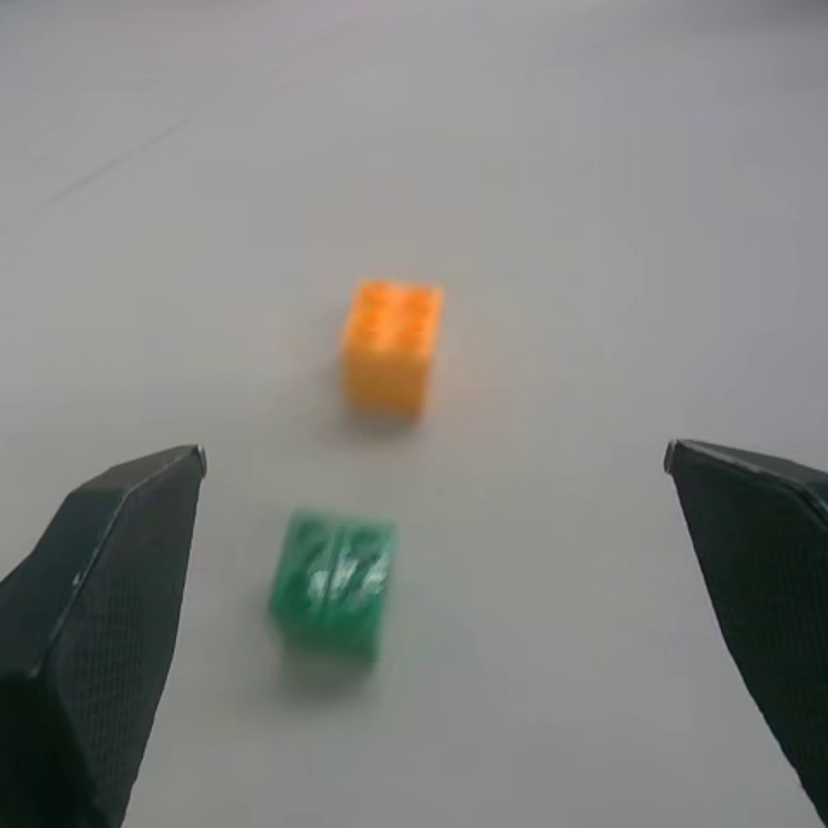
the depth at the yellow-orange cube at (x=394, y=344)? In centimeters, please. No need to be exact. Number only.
23

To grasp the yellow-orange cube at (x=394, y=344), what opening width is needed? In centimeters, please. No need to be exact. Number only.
3

